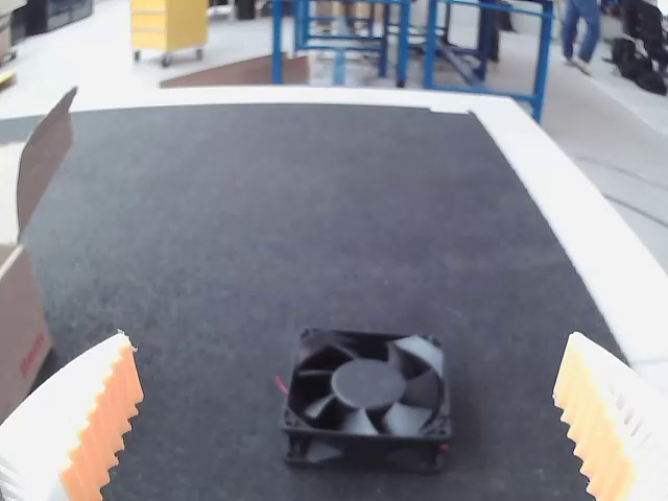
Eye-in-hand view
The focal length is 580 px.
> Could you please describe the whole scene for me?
A black, square-framed fan lies on a dark surface with white edges, between two gripper fingers with ridged orange pads. Part of an open cardboard box shows on the left. In the blurry background are blue metal frames, a yellow cabinet on wheels and a person's legs.
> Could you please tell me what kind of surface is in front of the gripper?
A dark, flat surface with white edges
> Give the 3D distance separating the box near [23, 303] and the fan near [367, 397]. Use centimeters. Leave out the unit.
23.1
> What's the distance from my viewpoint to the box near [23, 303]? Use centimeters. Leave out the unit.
32.5
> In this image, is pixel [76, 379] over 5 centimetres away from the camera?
yes
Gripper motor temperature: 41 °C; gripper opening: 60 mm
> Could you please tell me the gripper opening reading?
The gripper opening reading is 60 mm.
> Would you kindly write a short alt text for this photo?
Black cooling fan between two gripper fingers
